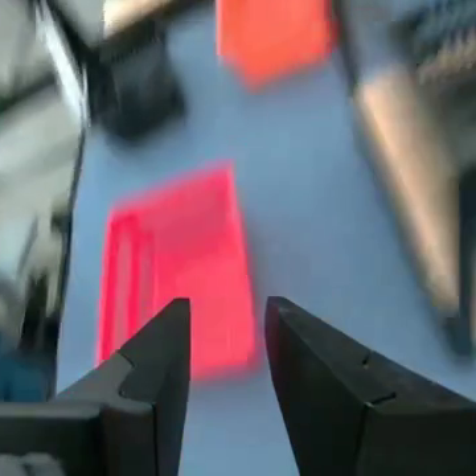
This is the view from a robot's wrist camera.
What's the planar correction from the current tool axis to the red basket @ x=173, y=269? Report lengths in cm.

2.1 cm left, then 9.5 cm down

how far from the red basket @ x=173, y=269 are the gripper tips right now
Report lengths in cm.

25.7 cm

